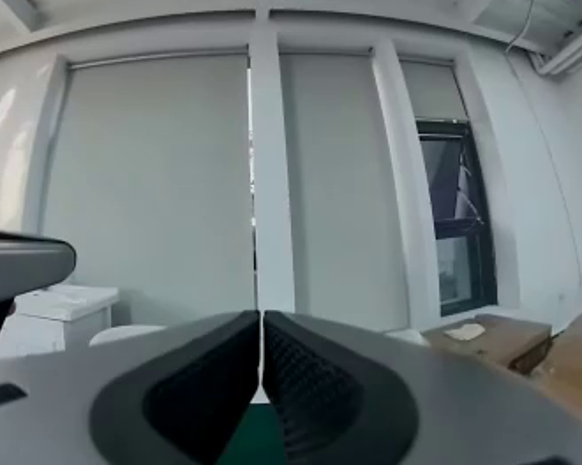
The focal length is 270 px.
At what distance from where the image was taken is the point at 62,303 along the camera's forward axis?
986 mm

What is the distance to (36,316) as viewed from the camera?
0.87m

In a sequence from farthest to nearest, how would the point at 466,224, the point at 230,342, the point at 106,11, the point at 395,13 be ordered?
the point at 466,224
the point at 395,13
the point at 106,11
the point at 230,342

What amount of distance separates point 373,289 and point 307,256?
1.596 ft

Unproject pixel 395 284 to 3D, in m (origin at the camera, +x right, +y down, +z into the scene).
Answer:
(0.698, 0.357, 1.774)

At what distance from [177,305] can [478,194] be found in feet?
7.89

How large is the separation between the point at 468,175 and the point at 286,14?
1.97 meters

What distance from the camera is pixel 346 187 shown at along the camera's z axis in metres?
1.77

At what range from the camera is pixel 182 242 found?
5.224 feet

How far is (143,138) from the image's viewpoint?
1574 mm

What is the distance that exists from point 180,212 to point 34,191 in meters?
1.11

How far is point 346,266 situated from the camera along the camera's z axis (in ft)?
5.71

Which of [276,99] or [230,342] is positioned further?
[276,99]

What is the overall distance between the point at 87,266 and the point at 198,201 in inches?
34.55

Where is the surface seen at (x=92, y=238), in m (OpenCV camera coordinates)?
(-1.295, 0.088, 1.499)

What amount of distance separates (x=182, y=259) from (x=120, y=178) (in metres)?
0.70

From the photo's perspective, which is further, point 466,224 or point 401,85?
point 466,224

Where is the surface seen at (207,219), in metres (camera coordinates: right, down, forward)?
(-0.522, -0.073, 1.621)

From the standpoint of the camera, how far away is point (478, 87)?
5.828ft

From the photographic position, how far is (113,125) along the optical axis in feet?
5.06

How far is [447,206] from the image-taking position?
6.659 feet

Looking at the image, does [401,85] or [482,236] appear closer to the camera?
[401,85]

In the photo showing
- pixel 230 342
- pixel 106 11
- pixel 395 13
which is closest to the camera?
pixel 230 342
